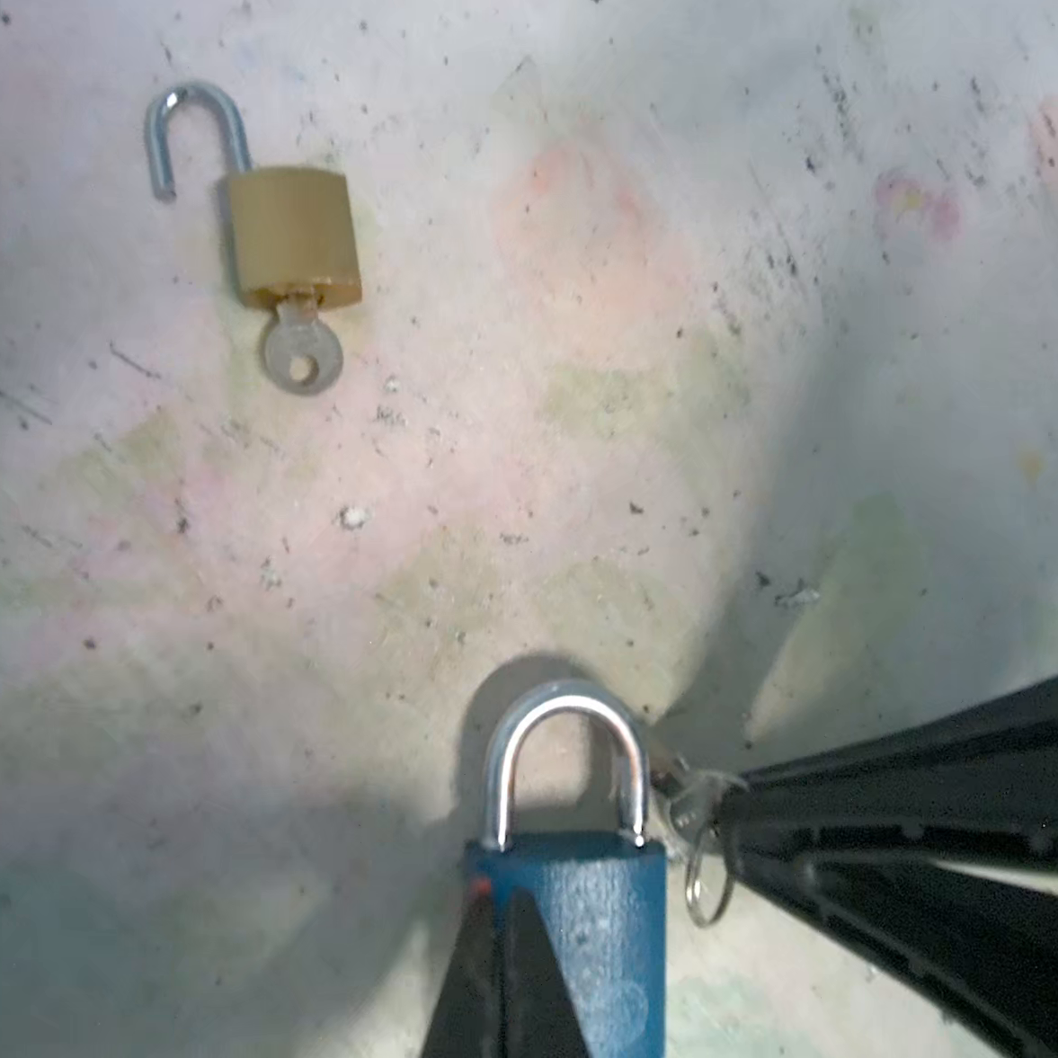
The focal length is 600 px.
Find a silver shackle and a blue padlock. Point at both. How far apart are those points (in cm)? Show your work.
Silver shackle: at (570, 696), depth ~ 11.5 cm
Blue padlock: at (594, 880), depth ~ 10.4 cm
Offset across the image ~ 2.7 cm
Depth offset = 11.5 - 10.4 = 1.1 cm
Distance = sqrt(offset across the image**2 + depth offset**2) = sqrt(2.7**2 + 1.1**2) = 2.9 cm
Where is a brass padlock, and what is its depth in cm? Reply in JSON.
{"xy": [288, 206], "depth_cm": 10.6}
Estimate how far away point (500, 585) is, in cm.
12.0
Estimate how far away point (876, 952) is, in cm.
10.2
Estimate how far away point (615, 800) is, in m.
0.122
